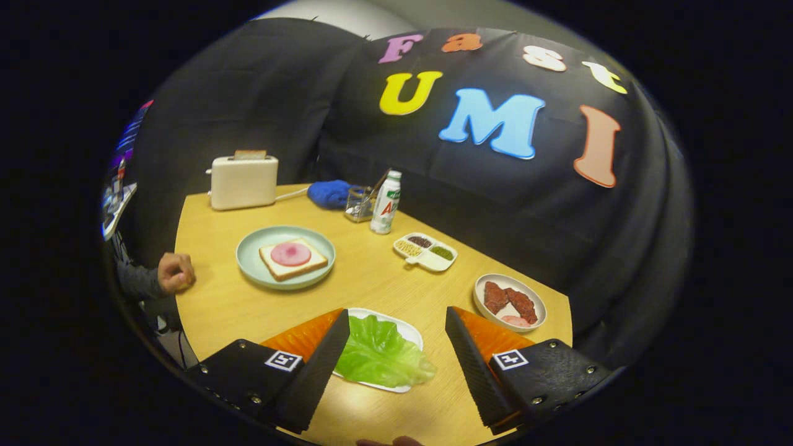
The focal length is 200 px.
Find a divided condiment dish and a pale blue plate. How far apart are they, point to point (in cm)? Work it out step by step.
Divided condiment dish: at (425, 251), depth ~ 50.3 cm
Pale blue plate: at (254, 263), depth ~ 28.8 cm
Offset across the image ~ 32.1 cm
Depth offset = 50.3 - 28.8 = 21.5 cm
Total distance = sqrt(offset across the image**2 + depth offset**2) = sqrt(32.1**2 + 21.5**2) = 38.6 cm
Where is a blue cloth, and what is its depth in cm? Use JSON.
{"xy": [330, 192], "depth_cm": 63.3}
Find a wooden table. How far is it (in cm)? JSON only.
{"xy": [372, 278], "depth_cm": 36.6}
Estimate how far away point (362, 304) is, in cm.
29.3
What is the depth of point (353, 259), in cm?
41.3
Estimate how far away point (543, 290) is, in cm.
47.0
